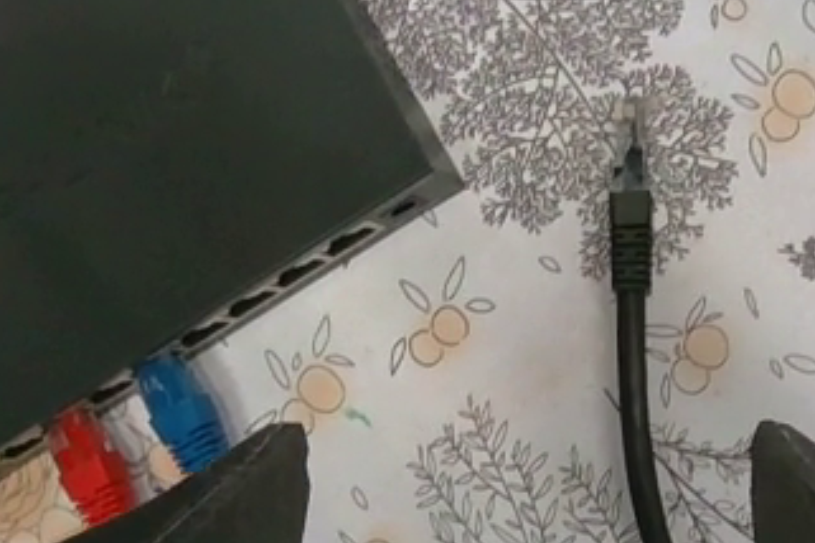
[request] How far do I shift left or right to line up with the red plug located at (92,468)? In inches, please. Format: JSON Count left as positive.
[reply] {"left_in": 4.2}
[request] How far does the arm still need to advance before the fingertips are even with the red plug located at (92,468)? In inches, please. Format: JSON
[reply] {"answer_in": 1.8}
